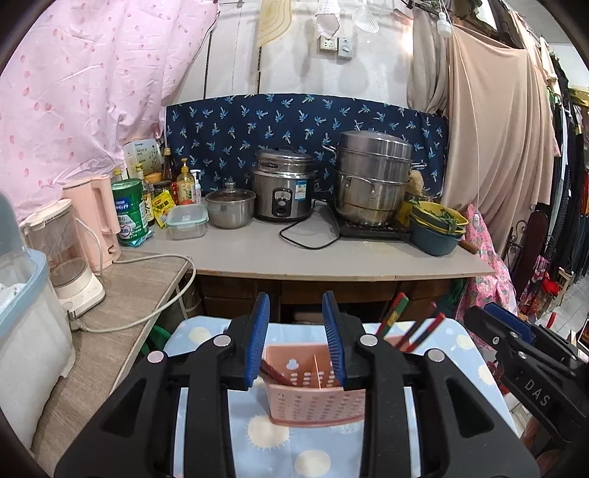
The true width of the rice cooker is 23 centimeters.
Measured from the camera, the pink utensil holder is 19 centimeters away.
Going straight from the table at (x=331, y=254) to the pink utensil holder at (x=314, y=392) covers 50 centimeters.
